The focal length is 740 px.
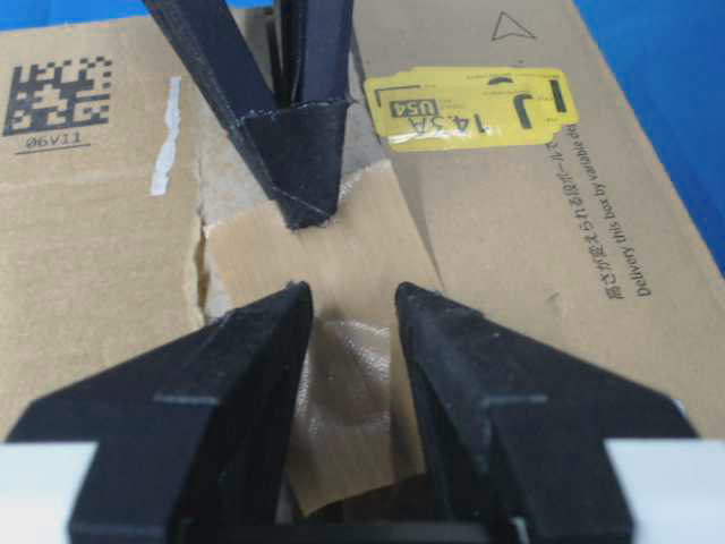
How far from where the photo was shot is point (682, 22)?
16.08 inches

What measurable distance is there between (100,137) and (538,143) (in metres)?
0.123

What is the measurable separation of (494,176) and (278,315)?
91mm

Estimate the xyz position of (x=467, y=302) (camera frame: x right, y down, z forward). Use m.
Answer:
(0.026, 0.005, 0.175)

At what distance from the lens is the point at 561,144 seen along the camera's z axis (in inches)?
8.08

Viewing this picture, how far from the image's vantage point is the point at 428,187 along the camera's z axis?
0.641ft

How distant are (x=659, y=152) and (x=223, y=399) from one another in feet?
1.047

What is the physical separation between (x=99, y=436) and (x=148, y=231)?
108mm

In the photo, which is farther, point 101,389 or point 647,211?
point 647,211

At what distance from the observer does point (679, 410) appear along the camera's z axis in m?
0.091

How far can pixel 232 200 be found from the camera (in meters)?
0.192

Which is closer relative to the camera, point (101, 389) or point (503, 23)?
point (101, 389)

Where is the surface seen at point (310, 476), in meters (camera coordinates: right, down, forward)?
(-0.010, 0.040, 0.150)

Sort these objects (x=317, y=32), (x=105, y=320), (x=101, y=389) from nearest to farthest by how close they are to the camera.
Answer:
(x=101, y=389) → (x=317, y=32) → (x=105, y=320)

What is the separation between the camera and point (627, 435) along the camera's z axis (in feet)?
0.278

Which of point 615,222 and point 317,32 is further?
point 615,222

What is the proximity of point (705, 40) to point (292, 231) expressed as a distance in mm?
321

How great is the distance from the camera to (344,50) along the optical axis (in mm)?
140

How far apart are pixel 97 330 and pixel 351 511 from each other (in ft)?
0.240

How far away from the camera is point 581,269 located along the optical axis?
180mm

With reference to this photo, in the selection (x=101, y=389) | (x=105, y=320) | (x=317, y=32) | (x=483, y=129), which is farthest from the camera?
(x=483, y=129)

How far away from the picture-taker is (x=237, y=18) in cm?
23.1

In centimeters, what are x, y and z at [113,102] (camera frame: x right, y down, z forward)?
(-7.1, -5.2, 21.4)
